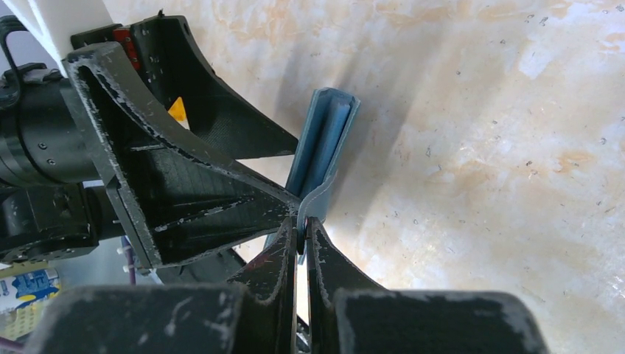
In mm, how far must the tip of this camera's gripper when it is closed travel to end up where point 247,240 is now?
37

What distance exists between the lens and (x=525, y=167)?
0.173 m

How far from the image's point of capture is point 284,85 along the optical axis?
10.39 inches

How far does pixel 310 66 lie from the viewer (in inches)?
9.74

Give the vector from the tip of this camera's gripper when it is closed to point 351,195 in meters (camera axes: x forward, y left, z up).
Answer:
(0.089, -0.033, 0.009)

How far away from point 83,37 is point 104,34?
0.056ft

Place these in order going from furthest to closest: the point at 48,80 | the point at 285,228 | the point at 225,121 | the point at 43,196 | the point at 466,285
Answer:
the point at 43,196 → the point at 225,121 → the point at 466,285 → the point at 48,80 → the point at 285,228

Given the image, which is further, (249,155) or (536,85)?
(249,155)

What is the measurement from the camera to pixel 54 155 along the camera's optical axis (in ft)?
0.507

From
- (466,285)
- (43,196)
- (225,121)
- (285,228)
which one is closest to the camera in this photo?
(285,228)

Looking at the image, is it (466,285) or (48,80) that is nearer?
(48,80)

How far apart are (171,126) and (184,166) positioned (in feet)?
0.064

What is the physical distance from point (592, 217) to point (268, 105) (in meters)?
0.230

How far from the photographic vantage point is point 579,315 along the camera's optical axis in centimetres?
16.5

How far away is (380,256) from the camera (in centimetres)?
22.8

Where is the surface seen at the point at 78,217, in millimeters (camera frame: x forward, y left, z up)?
(306, 228, -37)

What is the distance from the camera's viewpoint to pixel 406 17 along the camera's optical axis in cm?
20.2

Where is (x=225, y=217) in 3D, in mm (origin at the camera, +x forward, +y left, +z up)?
(160, 44, -19)

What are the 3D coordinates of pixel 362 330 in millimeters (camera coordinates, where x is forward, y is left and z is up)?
(31, -5, -15)

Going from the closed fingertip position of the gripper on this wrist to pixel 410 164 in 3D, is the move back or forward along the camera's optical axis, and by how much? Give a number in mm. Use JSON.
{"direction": "forward", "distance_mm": 61}

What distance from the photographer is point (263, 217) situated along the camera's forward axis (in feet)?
0.539

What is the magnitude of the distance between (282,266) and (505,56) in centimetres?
16.9

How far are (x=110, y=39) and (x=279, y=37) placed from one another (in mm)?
138

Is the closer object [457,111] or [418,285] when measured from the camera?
[457,111]

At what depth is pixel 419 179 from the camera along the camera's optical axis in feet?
0.679

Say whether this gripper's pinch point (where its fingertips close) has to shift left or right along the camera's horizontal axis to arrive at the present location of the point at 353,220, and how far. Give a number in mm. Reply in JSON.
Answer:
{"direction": "right", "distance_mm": 34}

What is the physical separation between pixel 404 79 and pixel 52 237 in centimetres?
32.6
